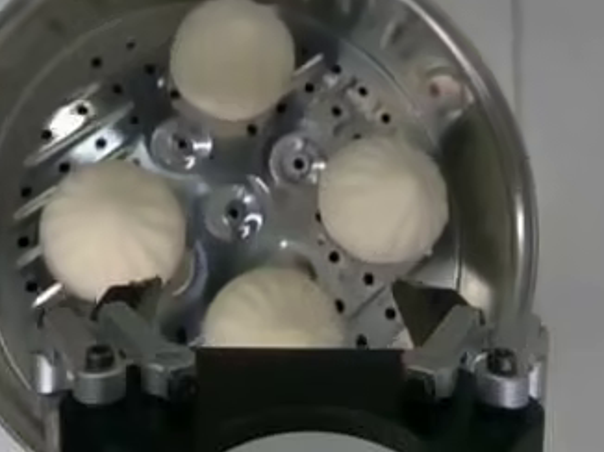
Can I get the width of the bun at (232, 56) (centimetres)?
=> 7.4 centimetres
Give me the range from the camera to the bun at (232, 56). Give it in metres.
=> 0.345 metres
